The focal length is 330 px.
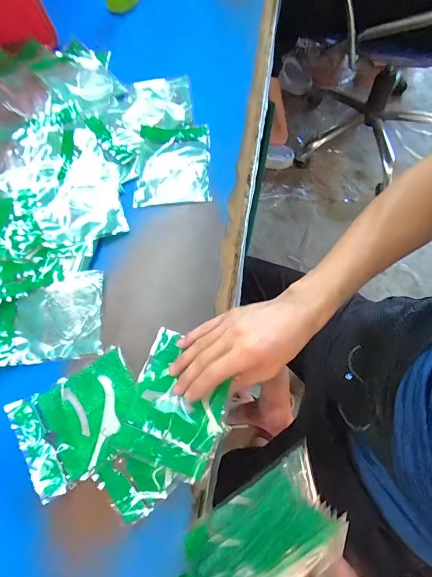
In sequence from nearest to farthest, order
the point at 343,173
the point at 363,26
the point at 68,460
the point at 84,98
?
1. the point at 68,460
2. the point at 84,98
3. the point at 363,26
4. the point at 343,173

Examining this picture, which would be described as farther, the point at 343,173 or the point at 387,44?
the point at 343,173

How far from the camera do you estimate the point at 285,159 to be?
1391mm

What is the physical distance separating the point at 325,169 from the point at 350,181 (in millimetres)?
121

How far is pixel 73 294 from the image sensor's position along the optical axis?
42.9cm

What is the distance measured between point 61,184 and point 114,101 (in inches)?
7.36

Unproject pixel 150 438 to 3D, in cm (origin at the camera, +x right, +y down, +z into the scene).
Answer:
(-7.0, 15.9, 35.5)

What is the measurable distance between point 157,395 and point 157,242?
19.8cm

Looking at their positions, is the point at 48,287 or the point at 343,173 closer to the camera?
the point at 48,287

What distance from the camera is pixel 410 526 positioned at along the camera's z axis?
0.407 meters

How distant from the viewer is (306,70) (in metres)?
1.508

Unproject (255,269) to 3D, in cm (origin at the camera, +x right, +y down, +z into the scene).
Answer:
(8.3, -4.0, 70.1)

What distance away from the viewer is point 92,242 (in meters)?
0.449

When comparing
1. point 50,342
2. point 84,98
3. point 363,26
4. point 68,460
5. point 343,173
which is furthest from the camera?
point 343,173

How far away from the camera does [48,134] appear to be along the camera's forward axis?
505 millimetres

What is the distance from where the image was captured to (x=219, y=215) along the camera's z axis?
45.6 centimetres

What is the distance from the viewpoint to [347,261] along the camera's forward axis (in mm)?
381

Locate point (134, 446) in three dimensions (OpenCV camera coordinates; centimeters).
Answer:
(-8.7, 16.8, 35.5)

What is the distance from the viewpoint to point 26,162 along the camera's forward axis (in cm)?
49.0

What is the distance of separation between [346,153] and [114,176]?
1.176 m

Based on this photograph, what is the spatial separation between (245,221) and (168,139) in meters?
0.181

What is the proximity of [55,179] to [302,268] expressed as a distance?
2.936 feet
